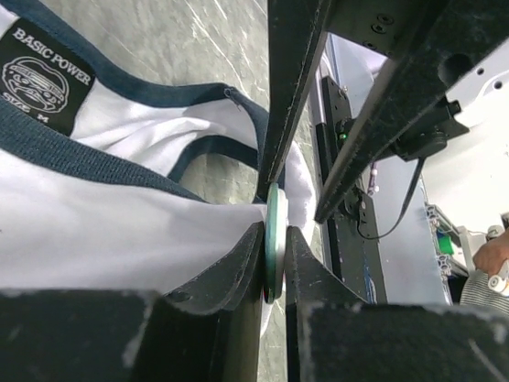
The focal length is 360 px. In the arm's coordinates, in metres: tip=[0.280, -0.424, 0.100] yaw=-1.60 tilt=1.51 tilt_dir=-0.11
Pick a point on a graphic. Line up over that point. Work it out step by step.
Graphic: at (37, 85)
Where the gripper would land: (155, 273)
Gap right in the picture ≈ -0.088 m
Gap up in the picture ≈ 0.058 m
Picture right, in the arm's axes = (cos(yaw), sin(yaw)) = (cos(-1.60), sin(-1.60)) = (-0.029, -1.000)
Picture up, in the arm's axes = (-sin(yaw), cos(yaw)) = (1.000, -0.029)
Move = gap right × picture right + gap up × picture up = -0.088 × (-0.029, -1.000) + 0.058 × (1.000, -0.029) = (0.061, 0.086) m
Target = tip + move = (0.280, -0.424) + (0.061, 0.086) = (0.341, -0.338) m
Length of the move = √(0.061² + 0.086²) = 0.105 m
Lined up before moving (within 0.02 m)? 0.105 ≥ 0.02, so no
